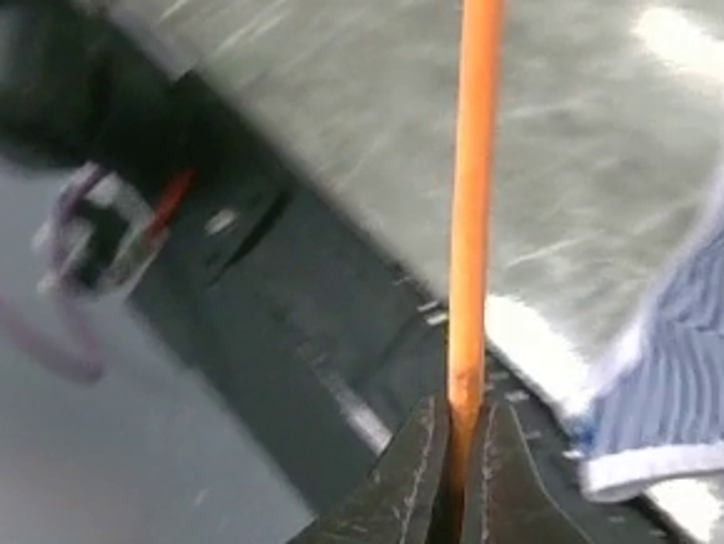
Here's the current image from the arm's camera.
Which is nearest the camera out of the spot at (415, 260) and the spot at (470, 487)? the spot at (470, 487)
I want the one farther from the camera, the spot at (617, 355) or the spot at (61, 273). the spot at (61, 273)
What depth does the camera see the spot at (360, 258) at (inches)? 19.8 inches
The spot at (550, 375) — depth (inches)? 17.2 inches
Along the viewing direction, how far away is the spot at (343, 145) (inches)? 20.8 inches
